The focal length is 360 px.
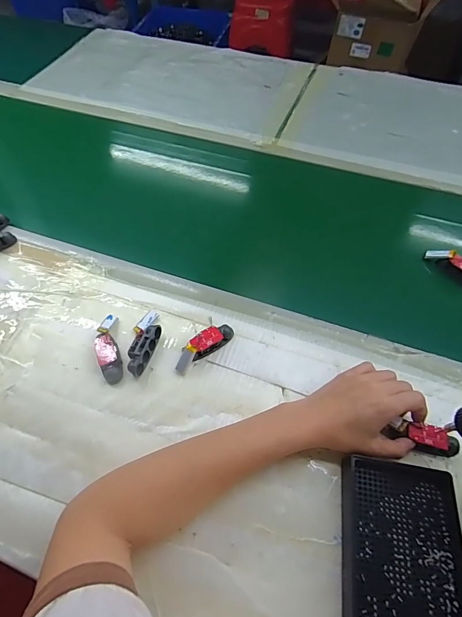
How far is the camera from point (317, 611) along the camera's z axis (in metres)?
0.295

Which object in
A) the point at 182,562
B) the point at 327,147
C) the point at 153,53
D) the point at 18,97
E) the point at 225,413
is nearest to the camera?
the point at 182,562

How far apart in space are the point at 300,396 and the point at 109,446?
20.7 centimetres

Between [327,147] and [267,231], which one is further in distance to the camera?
[267,231]

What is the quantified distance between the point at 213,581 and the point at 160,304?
290 mm

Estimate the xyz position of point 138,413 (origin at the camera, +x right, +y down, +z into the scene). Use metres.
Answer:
(-0.099, 0.113, 0.379)

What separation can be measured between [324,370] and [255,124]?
0.499m

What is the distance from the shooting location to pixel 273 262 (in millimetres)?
774

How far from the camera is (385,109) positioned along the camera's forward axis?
74.4 cm

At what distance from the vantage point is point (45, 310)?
0.445 m

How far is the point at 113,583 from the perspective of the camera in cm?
23.3

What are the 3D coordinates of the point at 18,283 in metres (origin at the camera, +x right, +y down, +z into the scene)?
(-0.286, -0.034, 0.468)

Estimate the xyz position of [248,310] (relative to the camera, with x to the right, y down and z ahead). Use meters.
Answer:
(0.022, 0.003, 0.454)

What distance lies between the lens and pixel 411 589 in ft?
0.958

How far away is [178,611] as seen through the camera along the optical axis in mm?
293

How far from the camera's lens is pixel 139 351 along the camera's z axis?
0.392m

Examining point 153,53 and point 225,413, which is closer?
point 225,413

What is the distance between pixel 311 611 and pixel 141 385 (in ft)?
0.828

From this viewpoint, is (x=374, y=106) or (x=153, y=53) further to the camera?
(x=153, y=53)

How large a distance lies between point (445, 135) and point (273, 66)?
397mm

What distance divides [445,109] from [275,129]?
0.352 metres

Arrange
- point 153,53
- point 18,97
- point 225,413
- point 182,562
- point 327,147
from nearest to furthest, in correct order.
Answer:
point 182,562
point 225,413
point 327,147
point 18,97
point 153,53

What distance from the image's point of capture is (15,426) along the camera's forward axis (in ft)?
1.214
